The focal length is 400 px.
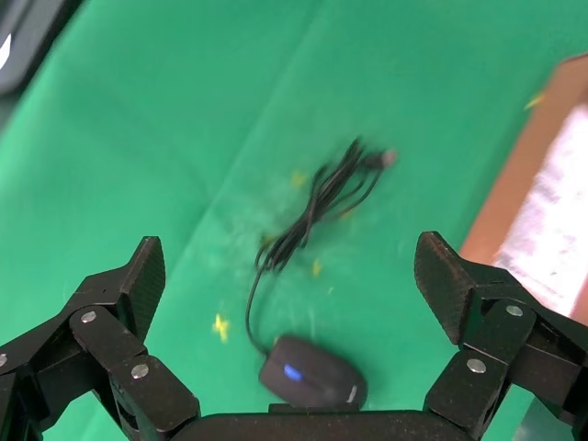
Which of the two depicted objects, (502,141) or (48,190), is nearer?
(48,190)

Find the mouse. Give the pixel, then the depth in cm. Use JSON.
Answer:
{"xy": [311, 372], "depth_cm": 37.3}

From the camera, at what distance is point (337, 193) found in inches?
14.68

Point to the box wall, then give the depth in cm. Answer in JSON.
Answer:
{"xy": [541, 138], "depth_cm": 41.8}

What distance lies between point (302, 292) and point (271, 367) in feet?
0.244

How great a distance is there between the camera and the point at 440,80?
15.50 inches

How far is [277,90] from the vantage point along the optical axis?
1.123 feet

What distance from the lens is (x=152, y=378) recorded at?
7.7cm

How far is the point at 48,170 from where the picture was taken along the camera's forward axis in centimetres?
29.3

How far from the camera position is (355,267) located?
0.387m

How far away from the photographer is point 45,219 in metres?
0.297

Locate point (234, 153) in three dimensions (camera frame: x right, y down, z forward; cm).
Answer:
(-5.0, -5.6, 33.6)

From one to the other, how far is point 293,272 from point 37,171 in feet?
0.745

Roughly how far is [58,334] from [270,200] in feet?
0.869

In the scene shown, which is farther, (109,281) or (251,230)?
(251,230)

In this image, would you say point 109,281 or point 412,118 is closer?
point 109,281

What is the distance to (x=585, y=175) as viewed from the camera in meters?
0.458

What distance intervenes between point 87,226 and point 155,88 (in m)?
0.122

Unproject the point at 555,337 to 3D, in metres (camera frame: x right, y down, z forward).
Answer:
(0.063, 0.028, 0.101)
